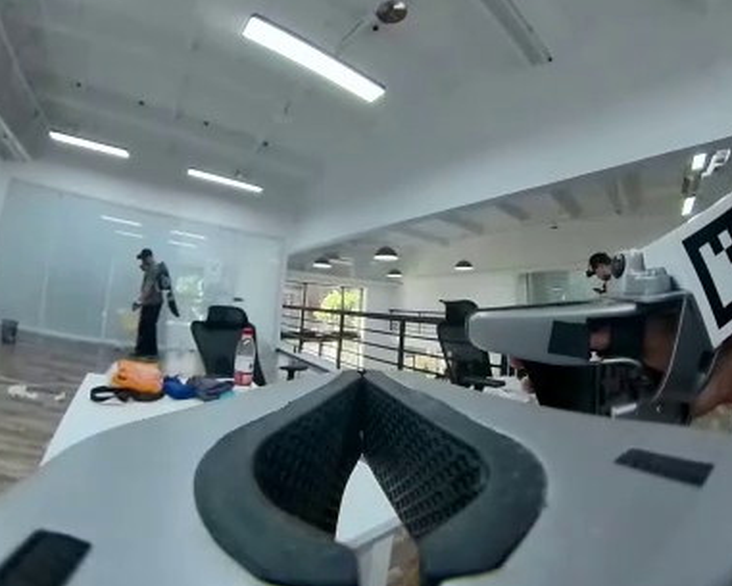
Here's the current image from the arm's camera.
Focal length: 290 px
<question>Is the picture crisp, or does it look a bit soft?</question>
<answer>A bit soft and blurry</answer>
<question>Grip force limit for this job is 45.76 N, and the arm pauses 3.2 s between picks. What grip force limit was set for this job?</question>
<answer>The grip force limit is 45.76 N.</answer>
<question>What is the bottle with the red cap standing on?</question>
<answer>A white table</answer>
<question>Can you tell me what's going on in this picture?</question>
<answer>A gripper with dark textured fingers faces a bright office with a white table holding a few items, some black chairs, a railing and a person standing in the background.</answer>
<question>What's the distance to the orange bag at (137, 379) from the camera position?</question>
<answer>2.4 feet.</answer>
